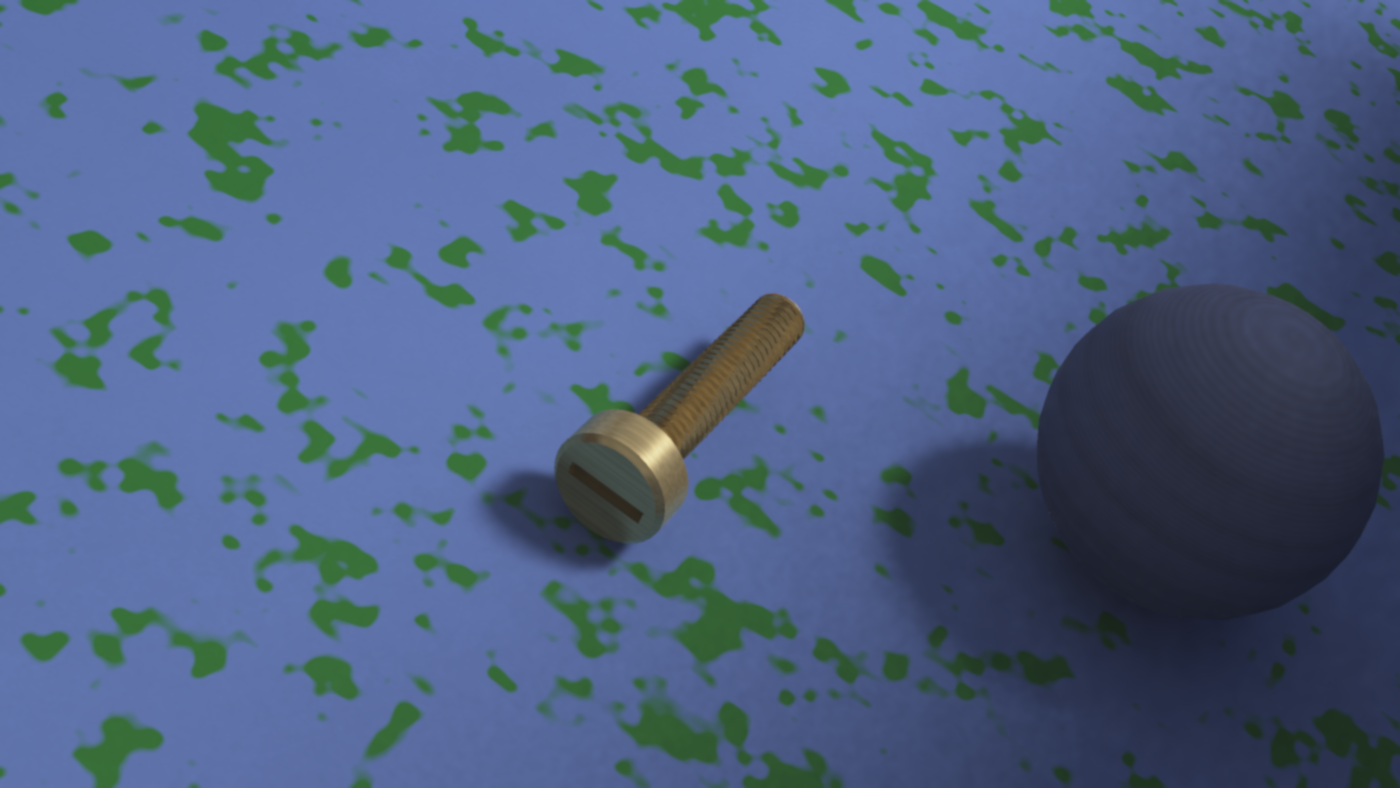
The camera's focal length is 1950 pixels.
est. distance the bolt near (647, 449) to the point at (768, 199) ... 7.6 centimetres.
range to the ball near (1210, 452) ... 22.8 centimetres.
the bolt near (647, 449) depth (from camera) ... 22.4 centimetres.
the point at (768, 199) depth value ... 28.9 centimetres.
the point at (1095, 490) depth from viewpoint ... 23.6 centimetres.
